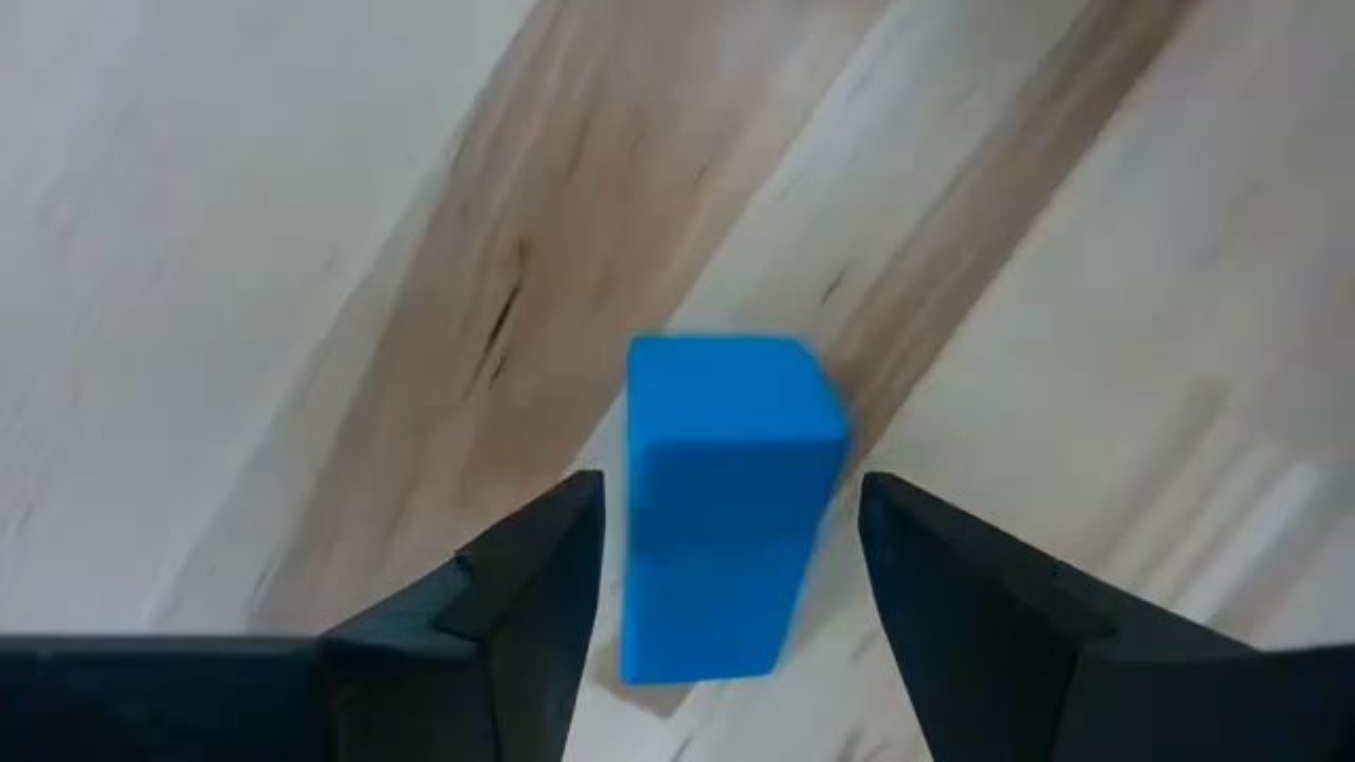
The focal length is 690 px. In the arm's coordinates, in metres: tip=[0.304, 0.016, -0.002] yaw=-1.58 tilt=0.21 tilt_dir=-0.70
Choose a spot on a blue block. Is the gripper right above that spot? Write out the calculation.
Blue block: at (723, 498)
Going straight down, the gripper lands at: (745, 506)
Gap right in the image: about -0.005 m
Gap up in the image: about 0.004 m
Image right, in the arm's axes = (cos(yaw), sin(yaw)) = (cos(-1.58), sin(-1.58)) = (-0.009, -1.000)
Image up, in the arm's axes = (-sin(yaw), cos(yaw)) = (1.000, -0.009)
Move = gap right * image right + gap up * image up = -0.005 * (-0.009, -1.000) + 0.004 * (1.000, -0.009) = (0.004, 0.005) m
Goal = tip + move = (0.304, 0.016) + (0.004, 0.005) = (0.308, 0.021) m
Distance to move = sqrt(0.004^2 + 0.005^2) = 0.006 m
Lined up (within 0.02 m)? 0.006 < 0.02, so yes
